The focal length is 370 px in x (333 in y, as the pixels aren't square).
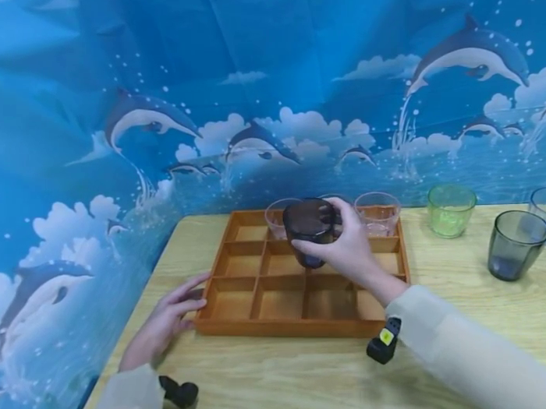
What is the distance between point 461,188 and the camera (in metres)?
0.688

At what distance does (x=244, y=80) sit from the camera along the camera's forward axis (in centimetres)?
63.1

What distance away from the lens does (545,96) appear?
57.7 centimetres

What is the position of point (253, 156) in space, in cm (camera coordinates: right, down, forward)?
(-3.7, -10.5, 72.7)

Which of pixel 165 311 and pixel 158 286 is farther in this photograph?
pixel 158 286

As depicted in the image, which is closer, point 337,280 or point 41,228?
point 41,228

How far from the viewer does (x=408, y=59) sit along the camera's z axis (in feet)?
1.801

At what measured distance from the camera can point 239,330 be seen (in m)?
0.610

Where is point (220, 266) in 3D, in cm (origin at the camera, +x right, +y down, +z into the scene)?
(-10.0, 13.2, 73.5)

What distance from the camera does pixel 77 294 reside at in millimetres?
558

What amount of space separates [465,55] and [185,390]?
0.683m

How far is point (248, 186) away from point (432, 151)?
0.376 m

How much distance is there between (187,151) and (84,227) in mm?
244

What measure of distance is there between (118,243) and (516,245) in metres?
0.651

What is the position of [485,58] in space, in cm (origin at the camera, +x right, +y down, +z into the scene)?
(33.6, -25.5, 54.6)

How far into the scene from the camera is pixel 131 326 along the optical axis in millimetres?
673

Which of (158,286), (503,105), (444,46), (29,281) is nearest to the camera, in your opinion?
(29,281)

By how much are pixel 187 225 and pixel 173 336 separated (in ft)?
0.949

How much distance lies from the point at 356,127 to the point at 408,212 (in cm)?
24.3

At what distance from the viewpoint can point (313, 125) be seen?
650 millimetres

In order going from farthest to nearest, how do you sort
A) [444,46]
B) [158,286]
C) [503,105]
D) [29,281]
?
1. [158,286]
2. [503,105]
3. [444,46]
4. [29,281]

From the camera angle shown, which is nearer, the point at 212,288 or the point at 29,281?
the point at 29,281

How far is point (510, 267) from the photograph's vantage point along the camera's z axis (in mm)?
565
